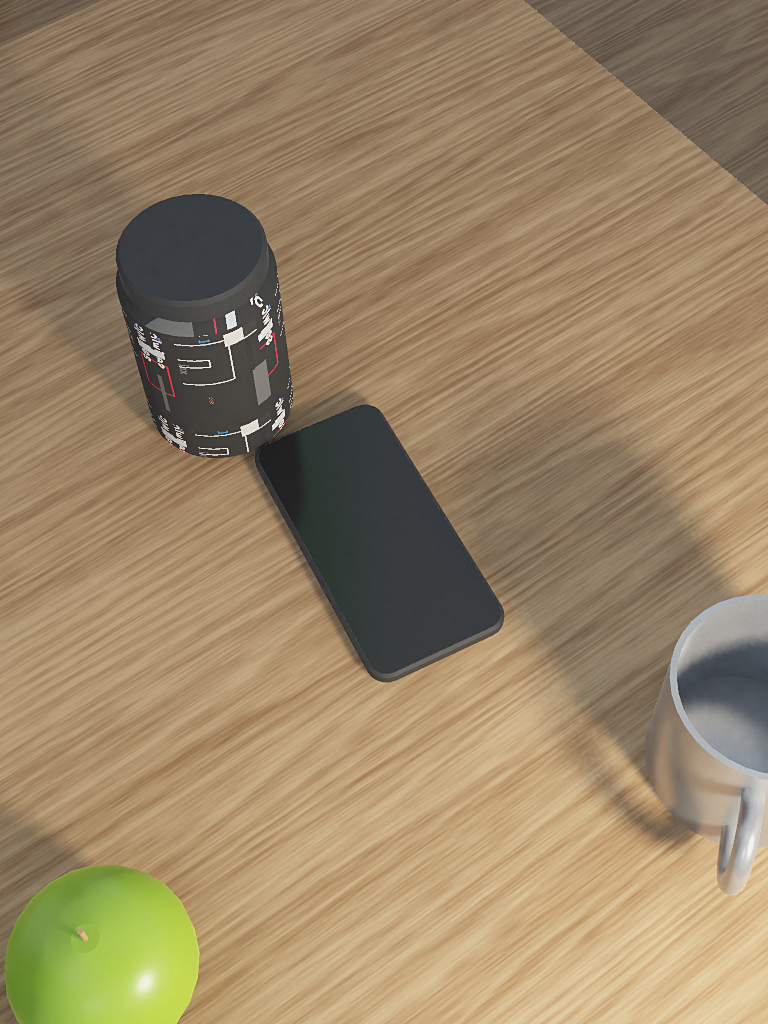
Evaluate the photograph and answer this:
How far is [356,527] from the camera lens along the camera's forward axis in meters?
0.74

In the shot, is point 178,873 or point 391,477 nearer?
point 178,873

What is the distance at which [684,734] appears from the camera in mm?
601

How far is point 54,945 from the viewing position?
563mm

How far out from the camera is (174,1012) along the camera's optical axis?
577 millimetres

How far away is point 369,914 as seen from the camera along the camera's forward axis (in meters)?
0.64

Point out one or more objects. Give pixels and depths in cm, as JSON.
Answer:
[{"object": "jar", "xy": [206, 324], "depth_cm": 67.9}, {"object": "mug", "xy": [728, 723], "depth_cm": 68.0}]

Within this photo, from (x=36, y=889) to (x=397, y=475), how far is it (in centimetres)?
27.6

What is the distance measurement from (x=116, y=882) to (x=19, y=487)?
0.862 feet

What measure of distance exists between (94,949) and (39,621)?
209 millimetres

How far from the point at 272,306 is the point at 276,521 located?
11.8cm

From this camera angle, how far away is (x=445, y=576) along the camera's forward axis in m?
0.72

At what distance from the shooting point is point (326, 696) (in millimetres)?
697

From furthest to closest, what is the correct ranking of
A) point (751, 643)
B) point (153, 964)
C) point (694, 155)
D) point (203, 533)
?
1. point (694, 155)
2. point (203, 533)
3. point (751, 643)
4. point (153, 964)

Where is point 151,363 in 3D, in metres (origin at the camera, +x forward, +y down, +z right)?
(0.711, -0.075, -0.117)

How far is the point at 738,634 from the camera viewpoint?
655 millimetres

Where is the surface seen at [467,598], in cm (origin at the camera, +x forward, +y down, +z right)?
(71.5, 4.4, 4.2)

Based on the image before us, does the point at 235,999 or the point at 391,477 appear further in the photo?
the point at 391,477
